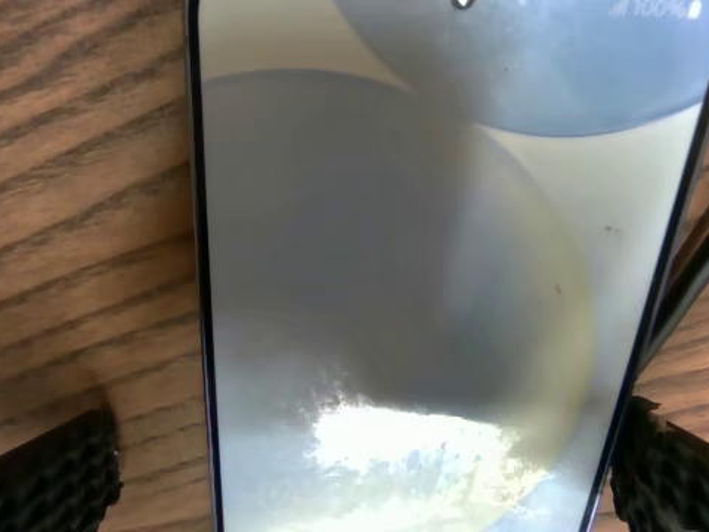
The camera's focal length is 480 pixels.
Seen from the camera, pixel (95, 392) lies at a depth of 93 millimetres.
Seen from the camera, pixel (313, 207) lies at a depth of 73 millimetres.
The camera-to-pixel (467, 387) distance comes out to 84 millimetres.
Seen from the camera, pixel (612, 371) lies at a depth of 83 millimetres.
